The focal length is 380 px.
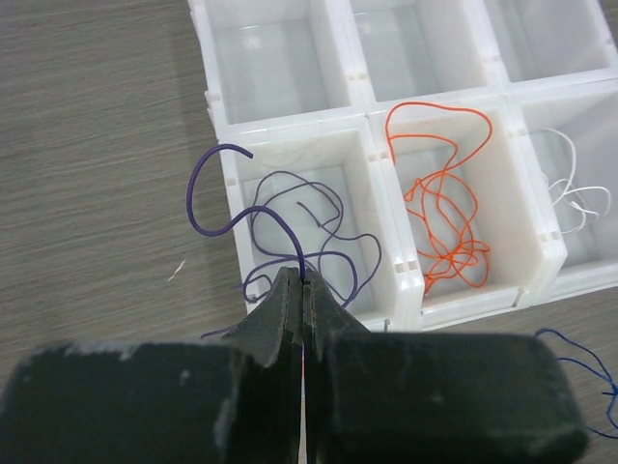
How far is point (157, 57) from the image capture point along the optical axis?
0.38 metres

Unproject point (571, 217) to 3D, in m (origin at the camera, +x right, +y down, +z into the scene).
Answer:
(0.267, -0.017, 0.383)

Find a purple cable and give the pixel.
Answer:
(210, 233)

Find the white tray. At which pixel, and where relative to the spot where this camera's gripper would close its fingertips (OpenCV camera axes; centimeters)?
[291,129], offset (-1.1, -10.0, 14.6)

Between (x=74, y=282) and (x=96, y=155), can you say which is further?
(x=96, y=155)

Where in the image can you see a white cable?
(574, 165)

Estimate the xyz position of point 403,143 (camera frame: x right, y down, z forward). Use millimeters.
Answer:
(86, -83, 347)

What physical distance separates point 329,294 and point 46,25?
44.2cm

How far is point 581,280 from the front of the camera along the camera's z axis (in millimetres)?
332

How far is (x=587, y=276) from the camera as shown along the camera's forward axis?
33.1 centimetres

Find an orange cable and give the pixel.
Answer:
(446, 253)

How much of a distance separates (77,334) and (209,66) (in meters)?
0.25

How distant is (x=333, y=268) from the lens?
35.4cm

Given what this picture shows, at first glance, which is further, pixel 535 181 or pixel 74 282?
pixel 74 282

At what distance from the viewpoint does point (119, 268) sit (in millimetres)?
340

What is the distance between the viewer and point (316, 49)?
38.9 cm

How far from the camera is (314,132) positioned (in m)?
0.30

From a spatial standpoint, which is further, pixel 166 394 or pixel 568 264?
pixel 568 264

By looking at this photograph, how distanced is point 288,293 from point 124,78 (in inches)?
14.17

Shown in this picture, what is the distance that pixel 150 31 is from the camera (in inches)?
15.25

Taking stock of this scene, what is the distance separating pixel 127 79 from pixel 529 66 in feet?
1.40
